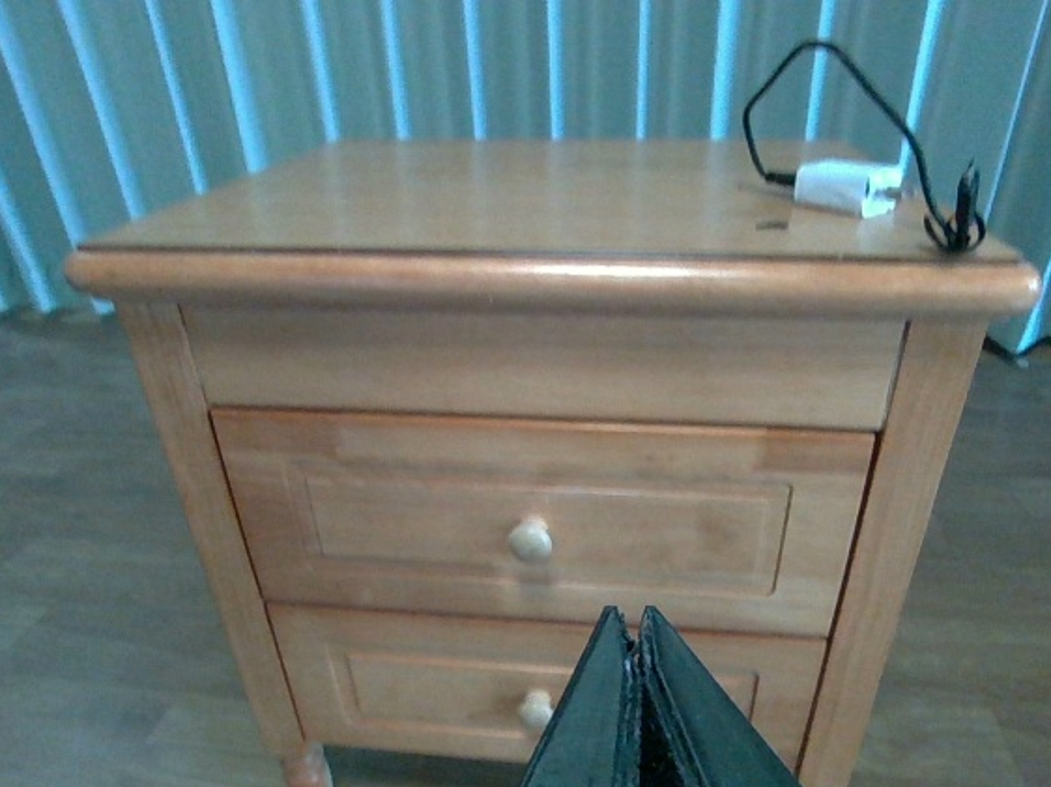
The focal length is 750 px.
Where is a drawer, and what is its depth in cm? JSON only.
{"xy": [373, 513], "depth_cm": 45.2}
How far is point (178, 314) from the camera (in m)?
0.395
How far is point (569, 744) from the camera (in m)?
0.072
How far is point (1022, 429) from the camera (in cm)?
121.3
